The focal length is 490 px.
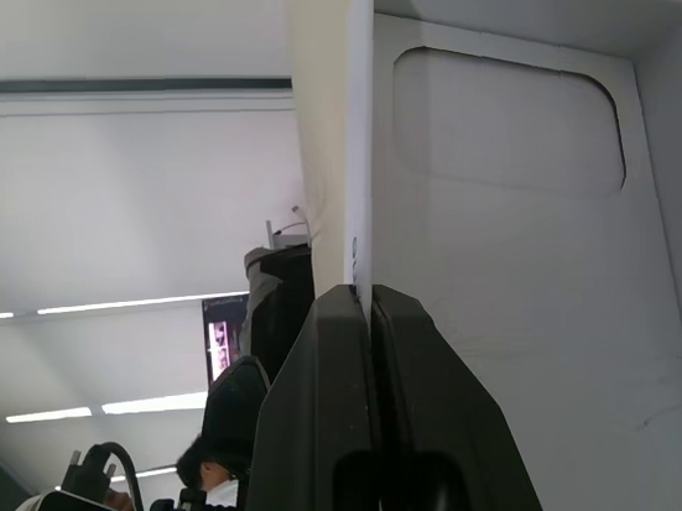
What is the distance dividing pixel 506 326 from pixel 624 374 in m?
0.033

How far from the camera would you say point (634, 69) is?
145 millimetres

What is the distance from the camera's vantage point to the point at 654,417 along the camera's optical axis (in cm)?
12.1

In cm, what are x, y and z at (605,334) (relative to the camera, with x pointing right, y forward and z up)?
(6.6, 12.4, -2.0)

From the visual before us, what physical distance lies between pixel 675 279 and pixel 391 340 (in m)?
0.101

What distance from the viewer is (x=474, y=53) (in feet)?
0.450

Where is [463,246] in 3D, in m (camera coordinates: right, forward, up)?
(0.030, 0.121, 0.002)

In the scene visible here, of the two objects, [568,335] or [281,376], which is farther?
[568,335]

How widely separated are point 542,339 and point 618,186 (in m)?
0.051

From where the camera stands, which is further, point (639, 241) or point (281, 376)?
point (639, 241)

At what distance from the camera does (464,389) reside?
6.8 centimetres

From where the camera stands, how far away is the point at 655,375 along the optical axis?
4.88 inches

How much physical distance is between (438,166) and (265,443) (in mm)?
87

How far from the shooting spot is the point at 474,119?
13.4 cm

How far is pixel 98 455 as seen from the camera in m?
0.222

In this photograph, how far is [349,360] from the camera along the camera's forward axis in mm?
70

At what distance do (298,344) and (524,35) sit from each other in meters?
0.114

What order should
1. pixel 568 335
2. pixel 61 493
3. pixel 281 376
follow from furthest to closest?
pixel 61 493 → pixel 568 335 → pixel 281 376

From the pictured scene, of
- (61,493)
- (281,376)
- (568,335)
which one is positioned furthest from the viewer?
(61,493)

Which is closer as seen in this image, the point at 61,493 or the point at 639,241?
the point at 639,241

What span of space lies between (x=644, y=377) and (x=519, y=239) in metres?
0.046

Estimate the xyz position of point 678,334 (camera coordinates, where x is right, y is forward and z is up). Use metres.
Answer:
(0.087, 0.129, -0.020)

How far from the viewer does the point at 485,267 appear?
0.398ft
